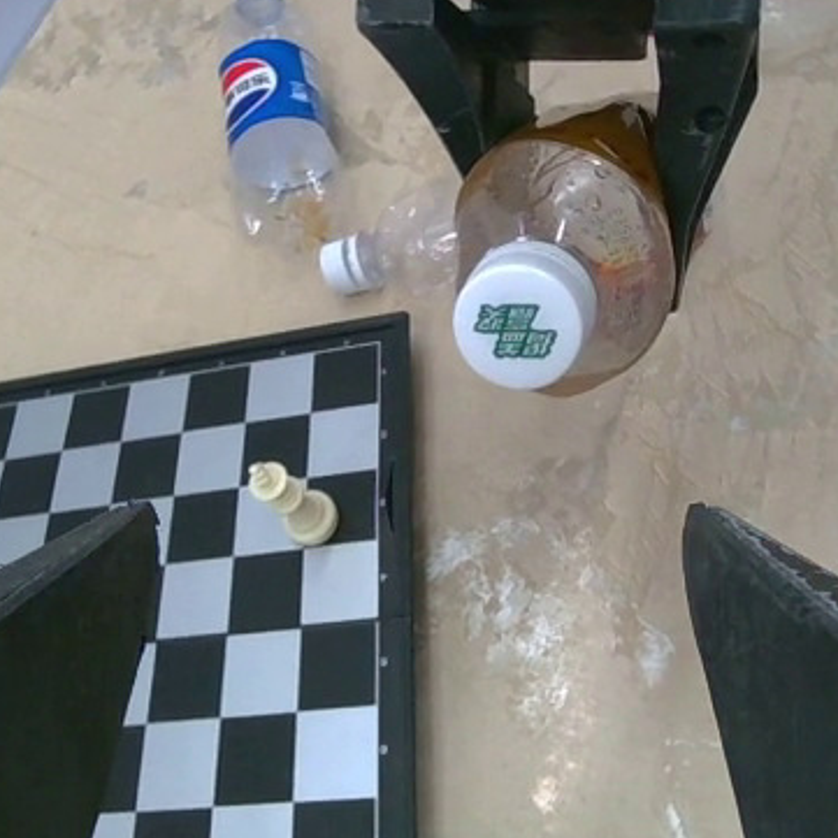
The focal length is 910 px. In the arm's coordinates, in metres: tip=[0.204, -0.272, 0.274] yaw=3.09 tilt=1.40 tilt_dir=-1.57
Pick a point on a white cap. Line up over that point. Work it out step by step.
White cap: pixel (528, 305)
Where the gripper would land: (617, 765)
Offset right in the picture ≈ 0.016 m (measured in the arm's xy plane; from this camera angle, the point appears left of the landing spot)
Offset up in the picture ≈ 0.057 m
Picture right, in the arm's axes = (cos(yaw), sin(yaw)) = (cos(3.09), sin(3.09)) = (-0.999, 0.052)
Picture up, in the arm's axes = (-sin(yaw), cos(yaw)) = (-0.052, -0.999)
Move = offset right * picture right + offset up * picture up = 0.016 * (-0.999, 0.052) + 0.057 * (-0.052, -0.999) = (-0.019, -0.056) m
Target = tip + move = (0.204, -0.272) + (-0.019, -0.056) = (0.185, -0.328) m
Length of the move = sqrt((-0.019)^2 + (-0.056)^2) = 0.059 m
Lined up before the move (within 0.02 m)? 0.059 >= 0.02, so no
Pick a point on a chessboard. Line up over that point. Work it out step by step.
Chessboard: pixel (258, 808)
Where the gripper would land: (617, 765)
Offset right in the picture ≈ -0.143 m
Offset up in the picture ≈ -0.014 m
Picture right, in the arm's axes = (cos(yaw), sin(yaw)) = (cos(3.09), sin(3.09)) = (-0.999, 0.052)
Picture up, in the arm's axes = (-sin(yaw), cos(yaw)) = (-0.052, -0.999)
Move = offset right * picture right + offset up * picture up = -0.143 * (-0.999, 0.052) + (-0.014) * (-0.052, -0.999) = (0.144, 0.007) m
Target = tip + move = (0.204, -0.272) + (0.144, 0.007) = (0.348, -0.265) m
Length of the move = sqrt(0.144^2 + 0.007^2) = 0.144 m
Lined up before the move (within 0.02 m)? 0.144 >= 0.02, so no
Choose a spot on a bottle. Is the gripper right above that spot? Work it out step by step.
Bottle: pixel (284, 159)
Where the gripper would land: (617, 765)
Offset right in the picture ≈ -0.151 m
Offset up in the picture ≈ 0.313 m
Picture right, in the arm's axes = (cos(yaw), sin(yaw)) = (cos(3.09), sin(3.09)) = (-0.999, 0.052)
Picture up, in the arm's axes = (-sin(yaw), cos(yaw)) = (-0.052, -0.999)
Move = offset right * picture right + offset up * picture up = -0.151 * (-0.999, 0.052) + 0.313 * (-0.052, -0.999) = (0.135, -0.321) m
Target = tip + move = (0.204, -0.272) + (0.135, -0.321) = (0.339, -0.593) m
Length of the move = sqrt(0.135^2 + (-0.321)^2) = 0.348 m
Lined up (within 0.02 m)? 0.348 >= 0.02, so no
